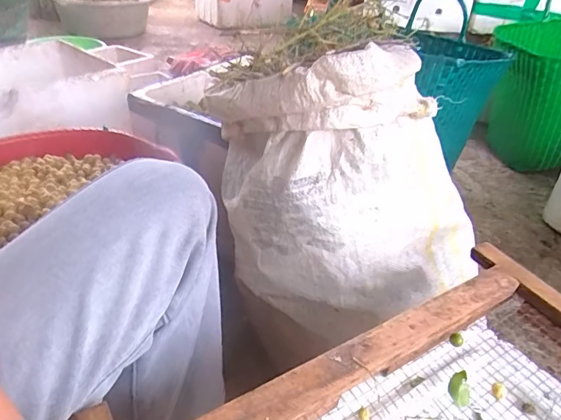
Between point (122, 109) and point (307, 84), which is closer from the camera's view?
point (307, 84)

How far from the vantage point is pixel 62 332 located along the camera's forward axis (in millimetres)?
313

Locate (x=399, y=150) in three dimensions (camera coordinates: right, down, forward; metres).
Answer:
(0.138, -0.069, 0.520)

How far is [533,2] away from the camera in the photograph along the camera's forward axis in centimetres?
203.4

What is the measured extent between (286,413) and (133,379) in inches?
6.36

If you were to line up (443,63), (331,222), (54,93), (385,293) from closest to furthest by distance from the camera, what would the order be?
(331,222)
(385,293)
(443,63)
(54,93)

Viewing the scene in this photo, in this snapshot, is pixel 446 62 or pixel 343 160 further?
pixel 446 62

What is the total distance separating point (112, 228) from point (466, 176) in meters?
1.495

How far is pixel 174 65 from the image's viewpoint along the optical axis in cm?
195.1

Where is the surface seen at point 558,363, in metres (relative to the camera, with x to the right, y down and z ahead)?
(0.278, 0.153, 0.449)

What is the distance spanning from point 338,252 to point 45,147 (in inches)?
29.03

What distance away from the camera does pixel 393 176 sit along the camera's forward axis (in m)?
0.520

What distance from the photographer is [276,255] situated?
0.571m

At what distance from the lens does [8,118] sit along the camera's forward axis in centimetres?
115.3

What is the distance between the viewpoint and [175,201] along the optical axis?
385 mm

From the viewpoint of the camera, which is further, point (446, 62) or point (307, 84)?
point (446, 62)

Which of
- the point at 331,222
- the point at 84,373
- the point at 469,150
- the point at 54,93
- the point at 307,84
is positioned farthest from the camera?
the point at 469,150

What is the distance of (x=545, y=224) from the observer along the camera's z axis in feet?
4.318

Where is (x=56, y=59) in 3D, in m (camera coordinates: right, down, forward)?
(-0.800, -0.538, 1.598)

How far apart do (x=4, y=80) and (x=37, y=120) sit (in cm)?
40.7

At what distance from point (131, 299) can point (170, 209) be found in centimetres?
8.0

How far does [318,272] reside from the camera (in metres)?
0.551

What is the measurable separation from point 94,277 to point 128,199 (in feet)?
0.235
